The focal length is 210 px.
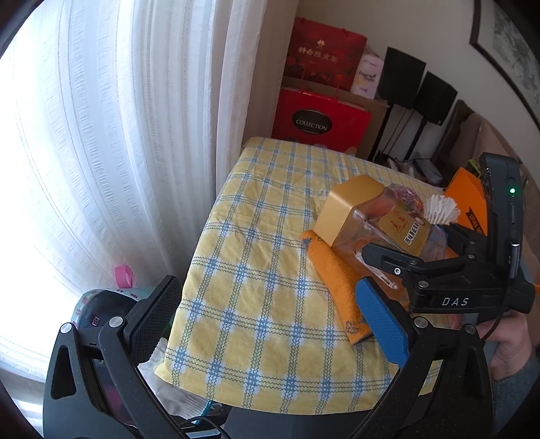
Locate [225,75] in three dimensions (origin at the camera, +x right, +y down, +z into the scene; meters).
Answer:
(-0.060, -0.199, 0.238)

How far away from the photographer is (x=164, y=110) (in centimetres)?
23.8

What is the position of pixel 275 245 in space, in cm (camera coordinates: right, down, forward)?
(0.8, 2.9, 21.8)

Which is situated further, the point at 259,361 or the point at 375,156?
the point at 375,156

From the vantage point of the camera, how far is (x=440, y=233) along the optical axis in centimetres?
15.4

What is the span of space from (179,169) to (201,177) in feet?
0.16

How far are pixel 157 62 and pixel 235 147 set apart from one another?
0.639ft

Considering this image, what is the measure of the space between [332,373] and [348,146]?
602 mm

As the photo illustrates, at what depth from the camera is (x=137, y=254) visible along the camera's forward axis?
0.36m

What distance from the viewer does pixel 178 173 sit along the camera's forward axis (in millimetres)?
332

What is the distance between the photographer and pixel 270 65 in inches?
13.91

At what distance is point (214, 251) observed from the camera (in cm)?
20.4

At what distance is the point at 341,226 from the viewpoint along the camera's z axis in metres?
0.18

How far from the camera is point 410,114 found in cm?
77.7

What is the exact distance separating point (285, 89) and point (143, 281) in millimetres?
609

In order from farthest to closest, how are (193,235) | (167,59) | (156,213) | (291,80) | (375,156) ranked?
1. (375,156)
2. (291,80)
3. (193,235)
4. (156,213)
5. (167,59)

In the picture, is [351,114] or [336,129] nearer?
[351,114]

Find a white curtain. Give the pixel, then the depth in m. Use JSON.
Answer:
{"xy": [111, 135], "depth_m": 0.189}
